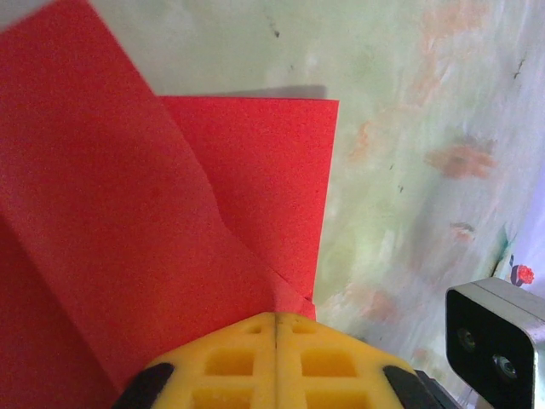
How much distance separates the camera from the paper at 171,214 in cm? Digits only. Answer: 6.0
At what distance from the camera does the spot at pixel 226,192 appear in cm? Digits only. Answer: 6.8
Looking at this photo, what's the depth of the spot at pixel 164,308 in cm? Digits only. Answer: 6.4
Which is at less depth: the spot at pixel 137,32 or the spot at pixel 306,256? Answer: spot at pixel 137,32
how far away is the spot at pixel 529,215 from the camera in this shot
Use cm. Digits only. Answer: 56.7
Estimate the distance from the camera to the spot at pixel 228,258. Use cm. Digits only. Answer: 7.2
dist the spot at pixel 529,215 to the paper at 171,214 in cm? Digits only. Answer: 68.4
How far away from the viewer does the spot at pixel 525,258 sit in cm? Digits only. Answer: 57.1
